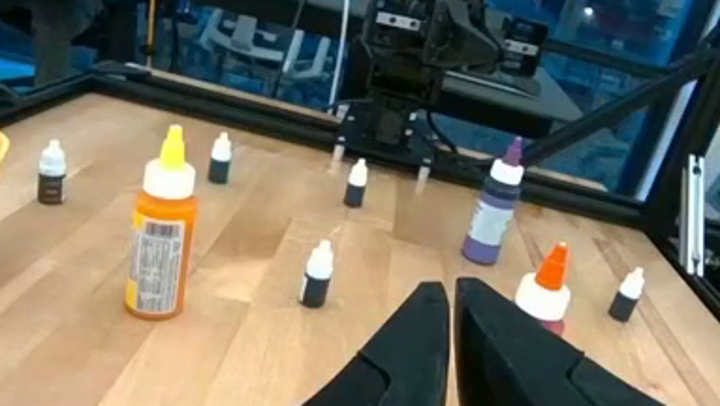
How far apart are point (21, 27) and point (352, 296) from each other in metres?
2.538

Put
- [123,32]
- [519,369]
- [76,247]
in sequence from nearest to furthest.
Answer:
[519,369] < [76,247] < [123,32]

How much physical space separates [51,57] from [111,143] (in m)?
1.912

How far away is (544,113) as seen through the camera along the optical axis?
1032 millimetres

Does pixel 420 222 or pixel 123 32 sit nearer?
pixel 420 222

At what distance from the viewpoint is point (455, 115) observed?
1.022m

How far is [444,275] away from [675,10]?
9.292ft

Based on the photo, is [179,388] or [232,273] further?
[232,273]

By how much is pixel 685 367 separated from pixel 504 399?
1.562ft

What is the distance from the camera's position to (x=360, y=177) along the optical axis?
2.014 ft

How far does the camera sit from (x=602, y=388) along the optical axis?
66mm

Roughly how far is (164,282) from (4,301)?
0.300 ft

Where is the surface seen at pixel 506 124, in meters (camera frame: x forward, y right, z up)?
(1.041, 0.255, 0.135)

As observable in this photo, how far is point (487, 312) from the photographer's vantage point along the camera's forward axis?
89 mm

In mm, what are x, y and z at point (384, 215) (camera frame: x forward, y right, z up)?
(614, 26, -13)

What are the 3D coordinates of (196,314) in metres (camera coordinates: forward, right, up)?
(0.396, -0.104, -0.072)

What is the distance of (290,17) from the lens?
1.036 meters

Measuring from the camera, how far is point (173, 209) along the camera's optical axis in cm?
35.6

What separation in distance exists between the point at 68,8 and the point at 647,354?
2242 mm

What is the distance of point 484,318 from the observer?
0.088m

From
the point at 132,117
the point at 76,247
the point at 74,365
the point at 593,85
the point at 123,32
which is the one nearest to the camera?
the point at 74,365

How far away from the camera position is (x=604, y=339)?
48.2 cm
